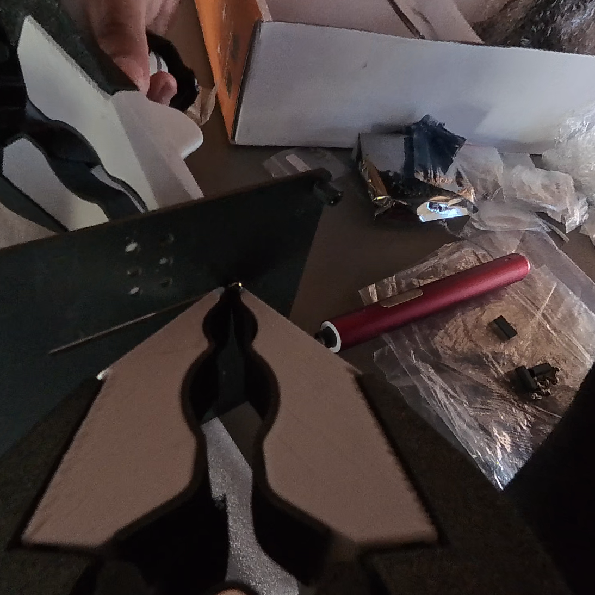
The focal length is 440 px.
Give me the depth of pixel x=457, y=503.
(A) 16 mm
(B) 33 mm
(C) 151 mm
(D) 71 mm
D
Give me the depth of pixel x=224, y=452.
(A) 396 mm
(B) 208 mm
B
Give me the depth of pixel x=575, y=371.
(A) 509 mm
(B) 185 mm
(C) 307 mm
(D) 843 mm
C
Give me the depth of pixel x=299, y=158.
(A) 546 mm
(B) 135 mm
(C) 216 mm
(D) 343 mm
D
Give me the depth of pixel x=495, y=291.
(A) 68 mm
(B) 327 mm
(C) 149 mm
B
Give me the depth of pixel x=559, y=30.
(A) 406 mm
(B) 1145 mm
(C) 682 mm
A
